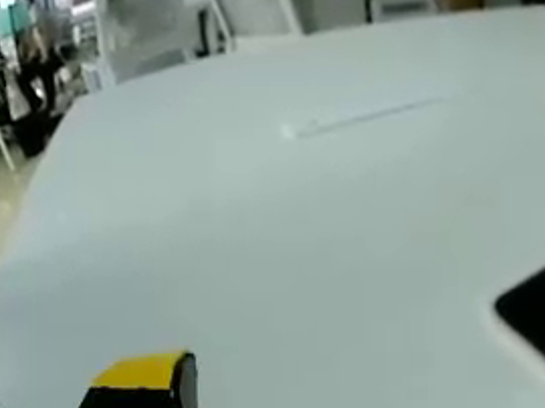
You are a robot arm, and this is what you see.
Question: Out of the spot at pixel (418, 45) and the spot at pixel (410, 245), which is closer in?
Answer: spot at pixel (410, 245)

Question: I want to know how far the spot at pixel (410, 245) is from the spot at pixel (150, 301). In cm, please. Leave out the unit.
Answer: 24.8

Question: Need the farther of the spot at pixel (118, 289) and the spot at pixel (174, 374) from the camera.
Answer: spot at pixel (118, 289)

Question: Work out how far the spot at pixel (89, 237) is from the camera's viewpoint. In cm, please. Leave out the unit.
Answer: 49.9

